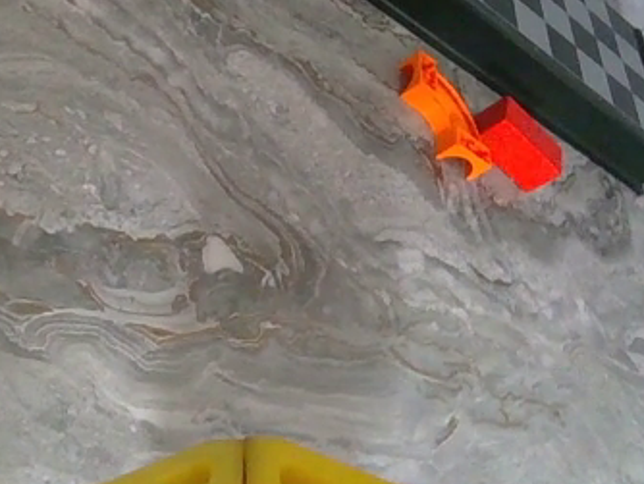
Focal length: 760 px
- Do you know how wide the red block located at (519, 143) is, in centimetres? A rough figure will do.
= 4
